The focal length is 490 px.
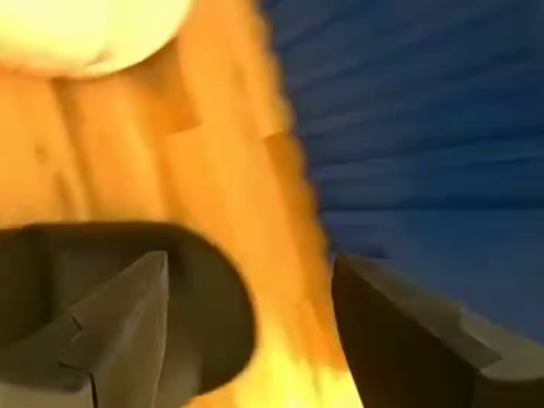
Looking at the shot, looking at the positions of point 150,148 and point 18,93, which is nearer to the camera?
point 18,93

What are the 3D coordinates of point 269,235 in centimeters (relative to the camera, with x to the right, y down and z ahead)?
(-0.3, 2.2, 34.4)

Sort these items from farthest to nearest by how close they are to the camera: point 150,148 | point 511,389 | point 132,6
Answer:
point 150,148, point 132,6, point 511,389

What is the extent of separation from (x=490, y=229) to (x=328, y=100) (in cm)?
12.5

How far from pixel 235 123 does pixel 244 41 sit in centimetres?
6.1

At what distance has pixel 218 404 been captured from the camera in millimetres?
311

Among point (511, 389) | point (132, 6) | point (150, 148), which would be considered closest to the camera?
point (511, 389)

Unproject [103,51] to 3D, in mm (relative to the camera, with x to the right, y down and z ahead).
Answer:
(-89, -81, 247)

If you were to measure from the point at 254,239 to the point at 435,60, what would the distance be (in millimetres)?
159

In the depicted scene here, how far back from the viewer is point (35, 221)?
0.814 ft

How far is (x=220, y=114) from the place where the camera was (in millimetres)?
324

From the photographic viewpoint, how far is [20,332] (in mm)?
222

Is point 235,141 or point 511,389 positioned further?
point 235,141

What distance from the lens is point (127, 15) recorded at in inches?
9.52

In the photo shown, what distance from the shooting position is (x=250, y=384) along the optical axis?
0.326m

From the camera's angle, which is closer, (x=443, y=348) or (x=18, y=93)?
(x=443, y=348)

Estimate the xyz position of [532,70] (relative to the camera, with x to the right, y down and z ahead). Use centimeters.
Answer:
(10.4, -5.4, 20.8)

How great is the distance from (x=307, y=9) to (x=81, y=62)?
145 millimetres

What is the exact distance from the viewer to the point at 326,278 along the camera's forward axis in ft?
1.223

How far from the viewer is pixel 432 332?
72 mm

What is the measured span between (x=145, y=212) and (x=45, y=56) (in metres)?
0.105

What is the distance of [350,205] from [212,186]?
0.092 meters

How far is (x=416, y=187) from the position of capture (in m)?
0.280
